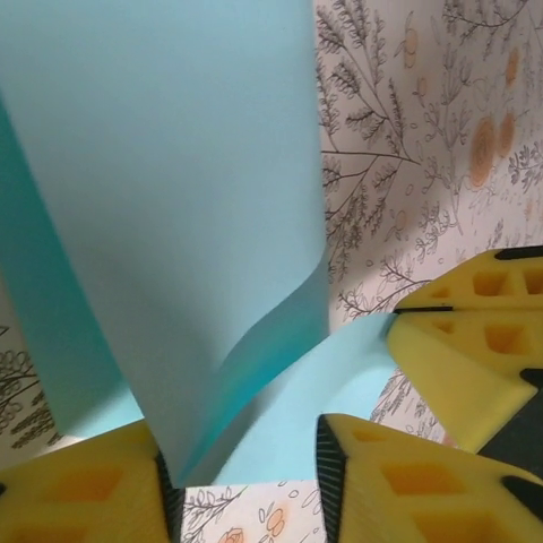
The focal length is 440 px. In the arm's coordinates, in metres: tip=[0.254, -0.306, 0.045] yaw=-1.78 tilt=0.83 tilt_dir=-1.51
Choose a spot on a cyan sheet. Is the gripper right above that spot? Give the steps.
Cyan sheet: at (172, 170)
Where the gripper would land: (199, 404)
Offset right in the picture ≈ 0.000 m
Offset up in the picture ≈ 0.055 m
Picture right, in the arm's axes = (cos(yaw), sin(yaw)) = (cos(-1.78), sin(-1.78)) = (-0.208, -0.978)
Picture up, in the arm's axes = (-sin(yaw), cos(yaw)) = (0.978, -0.208)
Move = offset right * picture right + offset up * picture up = 0.000 * (-0.208, -0.978) + 0.055 * (0.978, -0.208) = (0.054, -0.011) m
Target = tip + move = (0.254, -0.306) + (0.054, -0.011) = (0.308, -0.317) m
Distance to move = sqrt(0.054^2 + (-0.011)^2) = 0.055 m
Lined up (within 0.02 m)? 0.055 >= 0.02, so no
